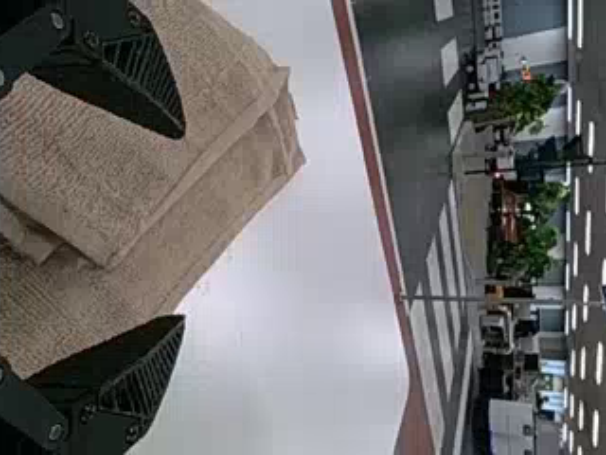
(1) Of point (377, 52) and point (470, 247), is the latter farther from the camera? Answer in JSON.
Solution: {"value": true}
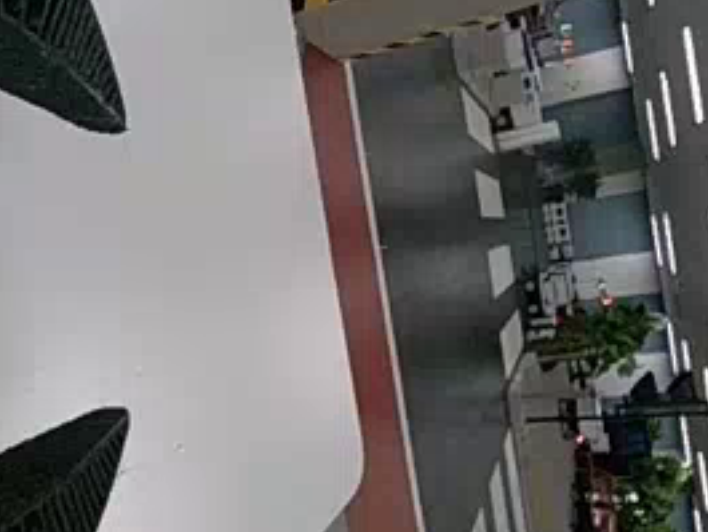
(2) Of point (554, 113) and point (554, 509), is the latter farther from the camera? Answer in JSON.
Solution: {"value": false}
